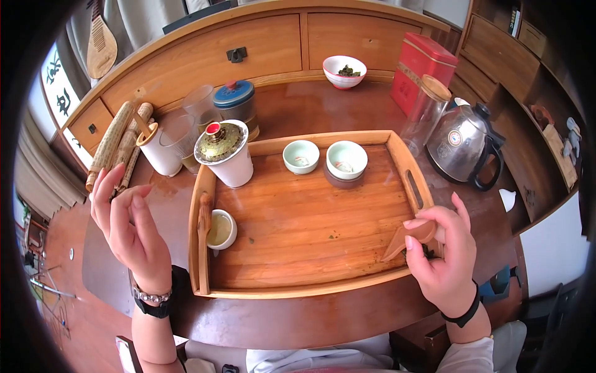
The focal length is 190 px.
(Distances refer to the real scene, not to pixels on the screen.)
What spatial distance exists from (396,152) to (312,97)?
256mm

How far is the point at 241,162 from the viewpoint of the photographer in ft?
0.881

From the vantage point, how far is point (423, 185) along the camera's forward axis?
0.826 ft

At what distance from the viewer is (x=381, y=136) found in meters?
0.332

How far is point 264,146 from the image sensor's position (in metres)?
0.321

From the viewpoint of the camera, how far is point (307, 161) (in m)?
0.317

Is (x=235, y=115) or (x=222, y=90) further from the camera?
(x=235, y=115)

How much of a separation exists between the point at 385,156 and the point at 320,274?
240mm

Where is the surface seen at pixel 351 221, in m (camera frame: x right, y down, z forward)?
(0.069, 0.042, 0.272)

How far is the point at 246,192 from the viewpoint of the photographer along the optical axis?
0.987 feet

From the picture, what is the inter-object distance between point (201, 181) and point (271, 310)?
0.222m

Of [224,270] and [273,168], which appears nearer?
[224,270]

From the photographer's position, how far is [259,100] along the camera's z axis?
1.429 feet

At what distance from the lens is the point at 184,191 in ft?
1.045

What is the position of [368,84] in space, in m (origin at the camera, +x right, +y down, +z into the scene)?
(0.185, -0.310, 0.464)

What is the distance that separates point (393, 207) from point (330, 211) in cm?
10.3

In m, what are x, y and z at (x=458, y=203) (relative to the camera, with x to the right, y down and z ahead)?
(0.195, 0.014, 0.181)

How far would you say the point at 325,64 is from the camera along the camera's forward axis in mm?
409

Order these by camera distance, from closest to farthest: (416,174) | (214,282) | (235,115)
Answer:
(214,282), (416,174), (235,115)

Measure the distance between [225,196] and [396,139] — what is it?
315 millimetres

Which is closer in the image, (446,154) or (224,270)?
(224,270)

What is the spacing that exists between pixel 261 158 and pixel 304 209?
126 mm

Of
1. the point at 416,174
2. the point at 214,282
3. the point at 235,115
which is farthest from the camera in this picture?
the point at 235,115
